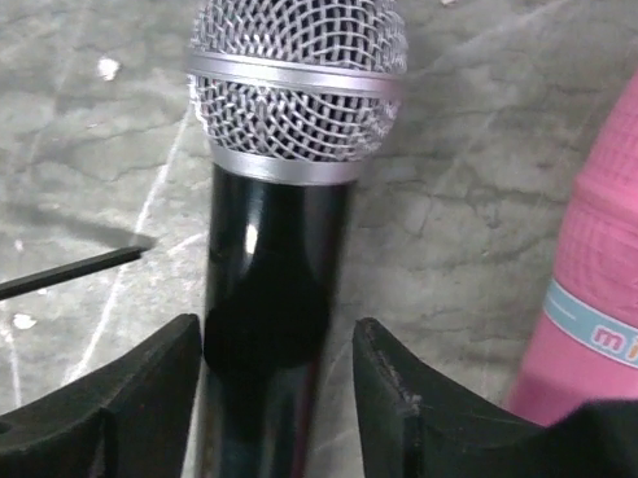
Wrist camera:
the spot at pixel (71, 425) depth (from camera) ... 0.07 meters.
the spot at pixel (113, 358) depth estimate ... 0.19 meters.
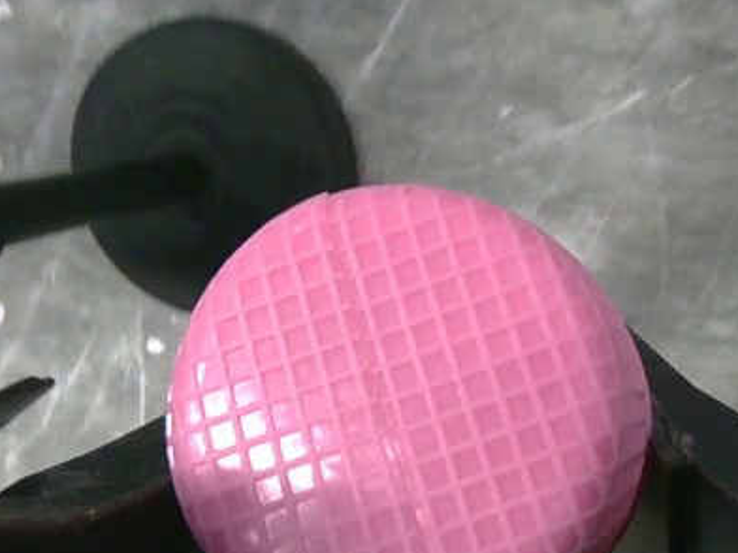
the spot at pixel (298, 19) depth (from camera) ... 0.29 meters.
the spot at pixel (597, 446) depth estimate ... 0.08 meters.
